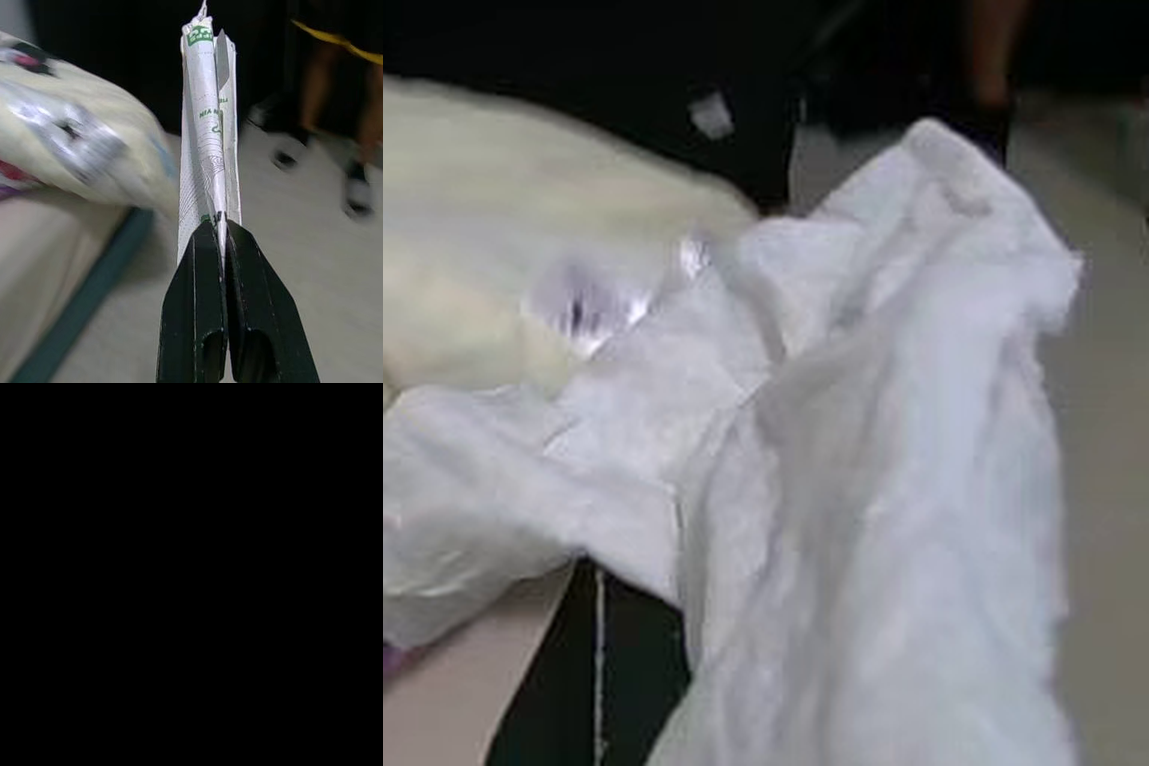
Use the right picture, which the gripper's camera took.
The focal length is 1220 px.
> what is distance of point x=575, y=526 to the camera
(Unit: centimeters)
9
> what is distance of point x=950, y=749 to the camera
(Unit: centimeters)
7
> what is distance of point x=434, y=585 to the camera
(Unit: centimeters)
10
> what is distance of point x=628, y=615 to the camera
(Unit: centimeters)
9
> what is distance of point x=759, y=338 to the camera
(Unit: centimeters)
12
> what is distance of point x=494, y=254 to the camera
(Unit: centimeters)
49
